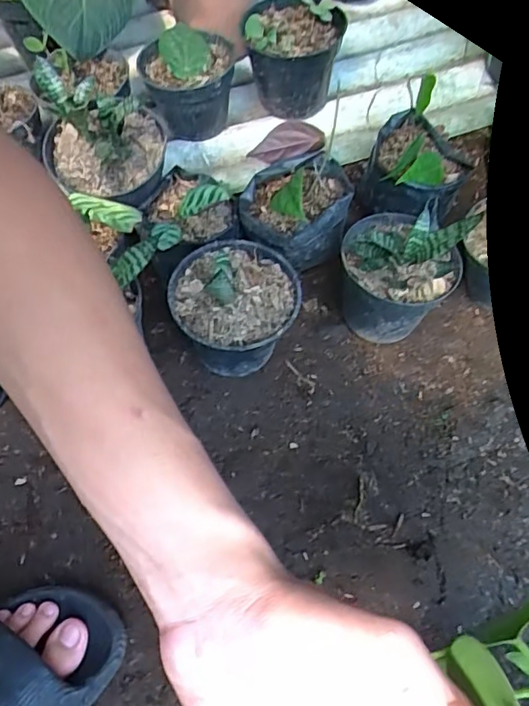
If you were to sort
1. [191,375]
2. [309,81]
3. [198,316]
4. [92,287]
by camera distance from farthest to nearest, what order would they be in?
[309,81], [191,375], [198,316], [92,287]

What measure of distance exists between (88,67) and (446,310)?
1.721ft

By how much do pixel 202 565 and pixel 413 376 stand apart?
42.2cm

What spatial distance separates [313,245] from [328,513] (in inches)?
10.94

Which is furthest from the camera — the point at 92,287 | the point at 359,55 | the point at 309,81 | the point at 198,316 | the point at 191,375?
the point at 359,55

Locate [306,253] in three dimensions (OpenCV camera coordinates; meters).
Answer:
(0.047, -0.110, 0.590)

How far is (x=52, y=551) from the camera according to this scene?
496 millimetres

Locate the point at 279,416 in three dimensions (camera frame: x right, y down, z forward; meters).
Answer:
(0.016, 0.067, 0.558)

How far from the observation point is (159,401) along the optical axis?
0.22m

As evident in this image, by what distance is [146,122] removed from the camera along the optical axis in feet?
1.93

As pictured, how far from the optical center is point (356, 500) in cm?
51.0

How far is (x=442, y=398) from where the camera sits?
0.57 meters

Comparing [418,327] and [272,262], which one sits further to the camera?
[418,327]

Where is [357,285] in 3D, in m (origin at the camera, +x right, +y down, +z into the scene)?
(0.091, -0.066, 0.520)

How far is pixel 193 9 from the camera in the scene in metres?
0.72

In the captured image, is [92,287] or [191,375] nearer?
[92,287]

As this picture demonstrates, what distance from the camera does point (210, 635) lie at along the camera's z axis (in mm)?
201

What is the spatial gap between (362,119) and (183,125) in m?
0.26

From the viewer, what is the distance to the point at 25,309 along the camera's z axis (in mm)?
220

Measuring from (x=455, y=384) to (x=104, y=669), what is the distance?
1.399 ft

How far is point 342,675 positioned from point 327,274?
491 millimetres

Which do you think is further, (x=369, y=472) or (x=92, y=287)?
(x=369, y=472)

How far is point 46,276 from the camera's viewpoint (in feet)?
0.73
